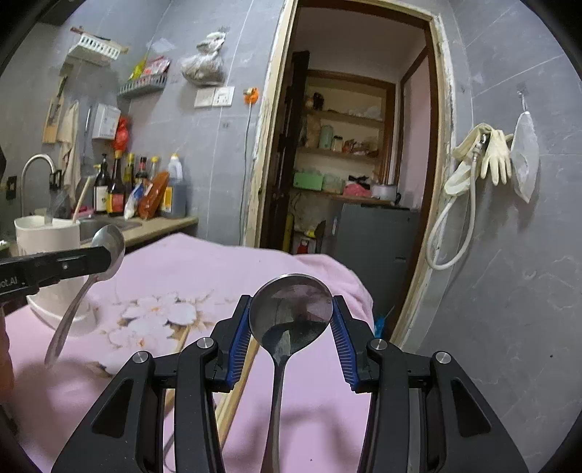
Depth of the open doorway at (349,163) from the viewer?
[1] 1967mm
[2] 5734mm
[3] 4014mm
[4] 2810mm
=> [1] 1967mm
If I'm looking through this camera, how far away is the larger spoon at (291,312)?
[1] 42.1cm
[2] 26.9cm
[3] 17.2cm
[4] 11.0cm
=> [4] 11.0cm
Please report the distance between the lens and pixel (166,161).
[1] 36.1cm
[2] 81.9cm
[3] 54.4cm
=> [2] 81.9cm
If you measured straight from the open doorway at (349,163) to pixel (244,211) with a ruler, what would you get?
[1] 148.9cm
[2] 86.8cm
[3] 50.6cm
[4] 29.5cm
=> [1] 148.9cm
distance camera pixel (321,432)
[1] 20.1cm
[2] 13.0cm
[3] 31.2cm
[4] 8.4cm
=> [2] 13.0cm
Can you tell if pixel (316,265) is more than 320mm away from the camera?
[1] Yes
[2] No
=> [1] Yes
